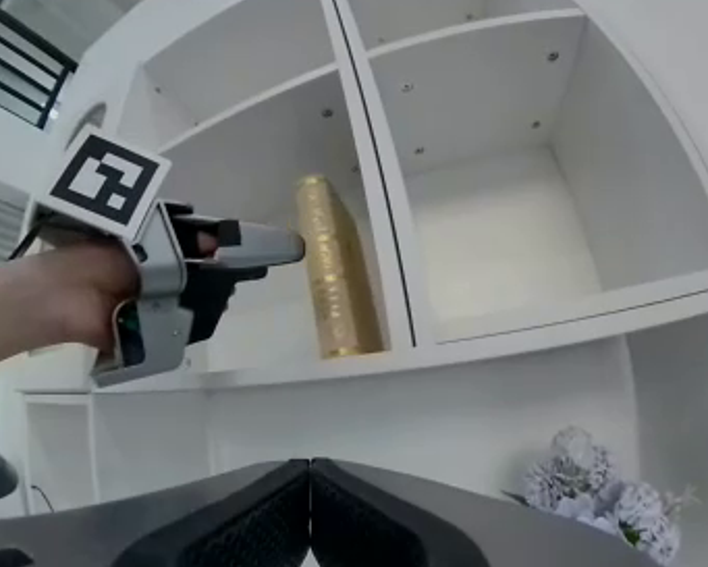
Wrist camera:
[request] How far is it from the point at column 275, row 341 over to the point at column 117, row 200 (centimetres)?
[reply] 39.3 cm
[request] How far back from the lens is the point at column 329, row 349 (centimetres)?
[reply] 30.8 cm
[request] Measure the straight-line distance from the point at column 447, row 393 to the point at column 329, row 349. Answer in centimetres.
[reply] 21.0 cm
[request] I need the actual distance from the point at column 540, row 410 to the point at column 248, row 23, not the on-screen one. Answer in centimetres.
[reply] 80.3 cm
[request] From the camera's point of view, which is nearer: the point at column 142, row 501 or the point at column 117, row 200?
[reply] the point at column 142, row 501
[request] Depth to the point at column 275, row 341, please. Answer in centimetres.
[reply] 51.6 cm
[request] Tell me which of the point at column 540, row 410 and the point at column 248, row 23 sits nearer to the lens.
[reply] the point at column 540, row 410
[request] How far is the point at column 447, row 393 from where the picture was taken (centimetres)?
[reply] 41.8 cm
